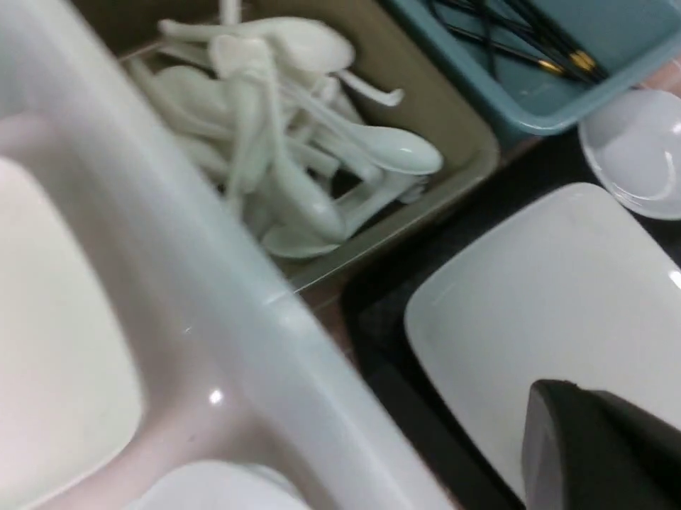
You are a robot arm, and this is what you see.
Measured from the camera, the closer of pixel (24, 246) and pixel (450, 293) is pixel (24, 246).
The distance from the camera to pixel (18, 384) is 39.6 centimeters.
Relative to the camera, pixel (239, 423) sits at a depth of 42.8 centimeters.
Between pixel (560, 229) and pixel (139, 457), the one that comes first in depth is pixel (139, 457).
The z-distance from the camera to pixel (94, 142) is 41.2 centimeters.
